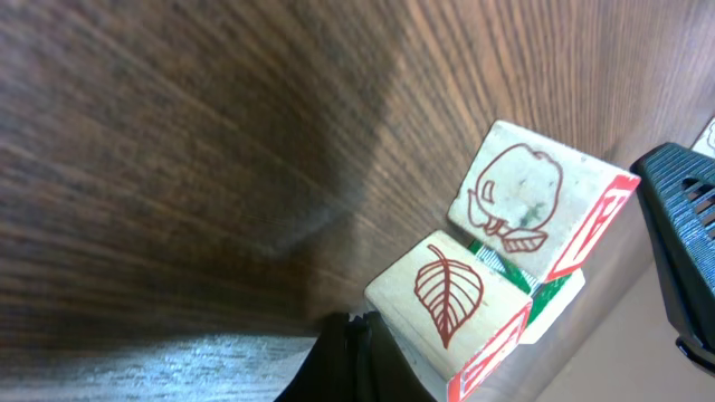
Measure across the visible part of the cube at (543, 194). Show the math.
Physical span ≈ 2.9 cm
Edges: (509, 261), (568, 148)
Span in pixels = √((568 - 509)² + (261 - 148)²) = 127 px
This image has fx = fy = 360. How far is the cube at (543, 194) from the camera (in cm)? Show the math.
Depth = focal length · physical span / span in pixels = 360 · 2.9 / 127 = 8.2 cm
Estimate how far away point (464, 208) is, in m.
0.097
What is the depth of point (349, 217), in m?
0.076
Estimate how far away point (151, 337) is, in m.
0.061
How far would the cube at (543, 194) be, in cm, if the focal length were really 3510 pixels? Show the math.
Depth = focal length · physical span / span in pixels = 3510 · 2.9 / 127 = 80.1 cm
